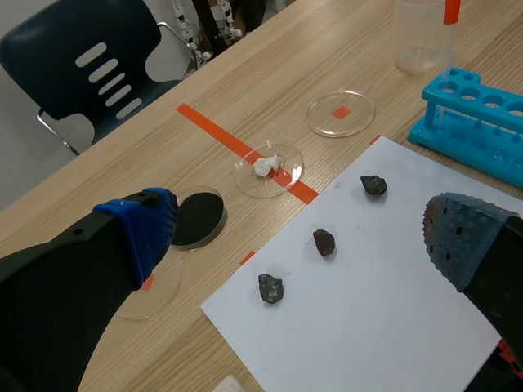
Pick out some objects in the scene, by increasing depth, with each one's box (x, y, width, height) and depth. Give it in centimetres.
1. test tube: [439, 0, 22, 131], 27.7 cm
2. white paper sheet: [202, 137, 321, 255], 29.8 cm
3. dark rock: [258, 274, 26, 30], 30.4 cm
4. dark rock: [313, 229, 22, 27], 31.8 cm
5. dark rock: [360, 176, 27, 20], 34.2 cm
6. blue test tube rack: [408, 68, 115, 120], 36.0 cm
7. petri dish with black powder: [172, 185, 55, 66], 39.4 cm
8. clear plastic cup: [395, 0, 50, 74], 40.4 cm
9. white chunk: [253, 158, 19, 19], 40.4 cm
10. white chunk: [267, 156, 15, 16], 40.4 cm
11. black chair: [0, 0, 190, 155], 97.7 cm

